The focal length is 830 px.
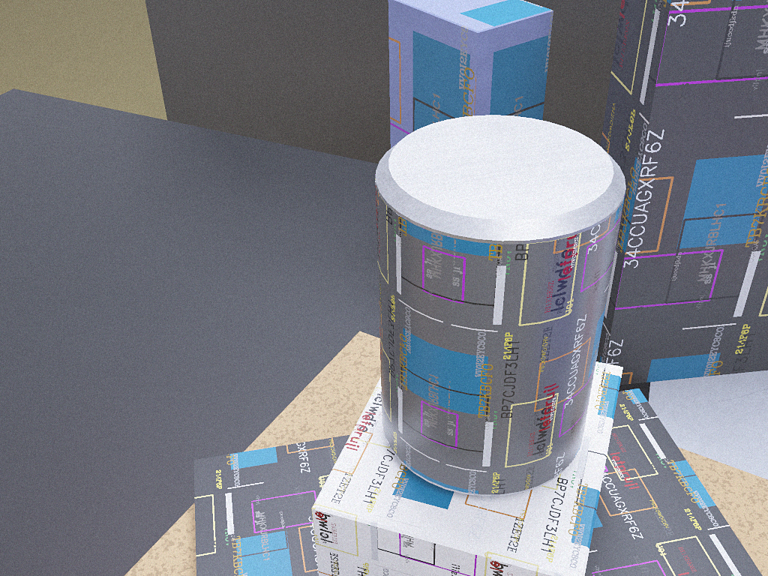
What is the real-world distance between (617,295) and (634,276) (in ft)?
0.052

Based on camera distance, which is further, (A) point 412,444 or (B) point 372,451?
(B) point 372,451

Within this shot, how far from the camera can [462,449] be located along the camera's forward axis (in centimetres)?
26.8

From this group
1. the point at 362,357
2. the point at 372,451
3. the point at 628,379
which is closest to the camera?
the point at 372,451

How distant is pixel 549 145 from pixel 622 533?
18.8 cm

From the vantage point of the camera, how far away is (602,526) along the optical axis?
1.180 ft

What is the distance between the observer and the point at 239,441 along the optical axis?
507mm

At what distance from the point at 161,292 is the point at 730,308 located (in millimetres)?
401

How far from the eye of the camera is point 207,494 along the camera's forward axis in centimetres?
37.8

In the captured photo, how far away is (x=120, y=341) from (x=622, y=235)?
347 millimetres

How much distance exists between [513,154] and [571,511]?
12.1 cm

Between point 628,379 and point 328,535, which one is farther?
point 628,379

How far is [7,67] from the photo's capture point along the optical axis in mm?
3523

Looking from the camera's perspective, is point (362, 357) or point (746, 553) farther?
point (362, 357)

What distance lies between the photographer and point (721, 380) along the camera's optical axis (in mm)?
541

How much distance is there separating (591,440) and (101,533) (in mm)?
285

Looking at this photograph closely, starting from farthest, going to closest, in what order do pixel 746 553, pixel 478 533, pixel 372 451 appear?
pixel 746 553 → pixel 372 451 → pixel 478 533

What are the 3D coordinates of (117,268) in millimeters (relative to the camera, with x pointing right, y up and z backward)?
(-212, 16, -661)

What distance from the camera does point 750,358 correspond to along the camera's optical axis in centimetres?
53.8

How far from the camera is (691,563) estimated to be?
0.344 m

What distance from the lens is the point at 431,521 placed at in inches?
10.89

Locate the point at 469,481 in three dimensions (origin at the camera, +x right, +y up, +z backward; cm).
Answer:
(2.8, -6.4, -27.6)

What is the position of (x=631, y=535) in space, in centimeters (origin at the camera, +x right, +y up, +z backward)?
(10.6, -10.6, -35.6)
